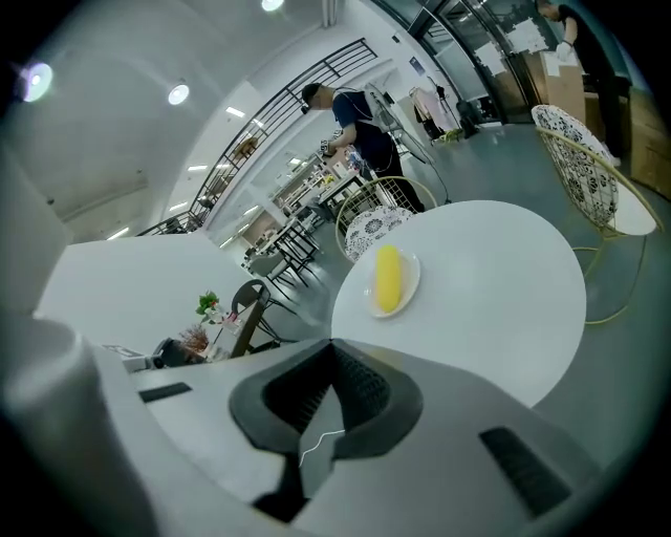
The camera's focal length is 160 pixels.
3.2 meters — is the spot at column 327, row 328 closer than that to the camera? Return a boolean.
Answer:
true
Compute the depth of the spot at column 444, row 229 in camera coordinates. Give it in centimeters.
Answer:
33.5 centimeters.
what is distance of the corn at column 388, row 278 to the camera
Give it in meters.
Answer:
Looks like 0.304 meters.
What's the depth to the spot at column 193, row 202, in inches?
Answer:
The spot at column 193, row 202 sits about 165.2 inches away.
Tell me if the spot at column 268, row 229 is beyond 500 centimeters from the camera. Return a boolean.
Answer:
false
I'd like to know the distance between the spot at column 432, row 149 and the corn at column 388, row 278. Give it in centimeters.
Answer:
That's roughly 459.4 centimeters.
